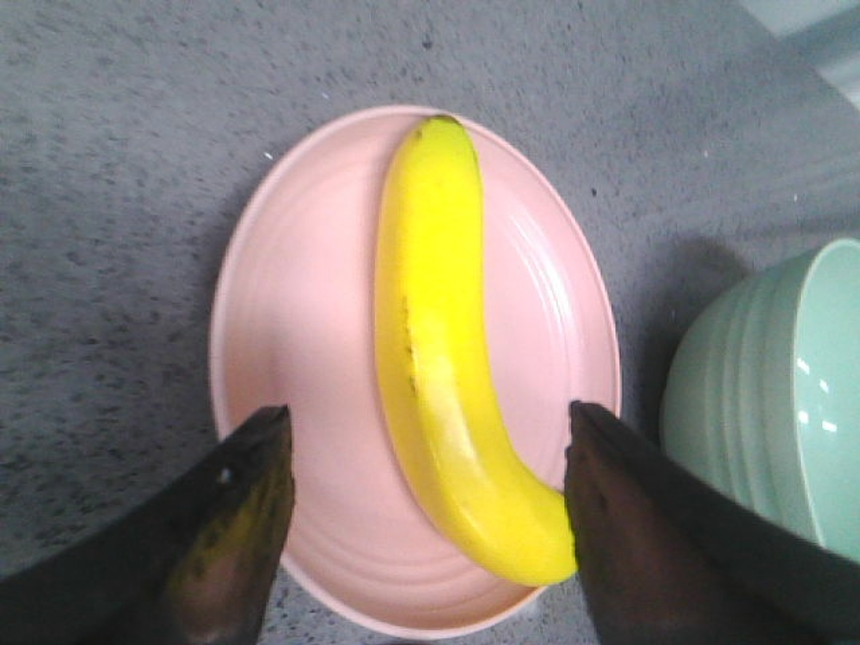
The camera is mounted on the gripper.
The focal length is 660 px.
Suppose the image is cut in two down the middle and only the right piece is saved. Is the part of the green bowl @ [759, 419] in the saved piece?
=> yes
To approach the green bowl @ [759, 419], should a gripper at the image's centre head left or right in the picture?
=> right
